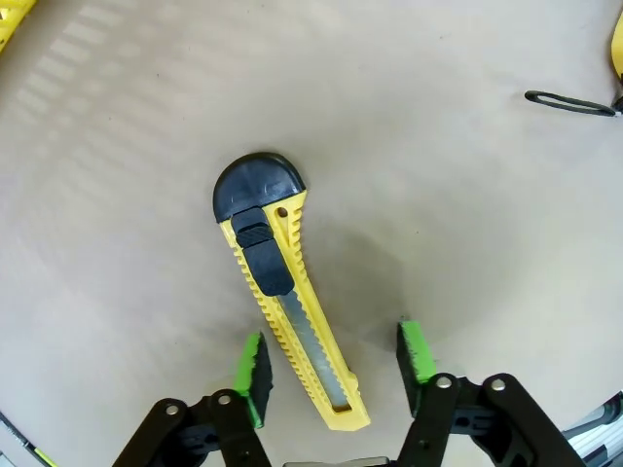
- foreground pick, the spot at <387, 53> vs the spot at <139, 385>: The spot at <387, 53>.
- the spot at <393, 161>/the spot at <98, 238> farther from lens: The spot at <98, 238>.
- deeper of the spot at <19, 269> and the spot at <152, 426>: The spot at <19, 269>.
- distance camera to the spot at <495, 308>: 14.6 centimetres.
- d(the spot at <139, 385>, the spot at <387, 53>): 21.7 centimetres.
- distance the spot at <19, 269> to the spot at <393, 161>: 22.2 centimetres.
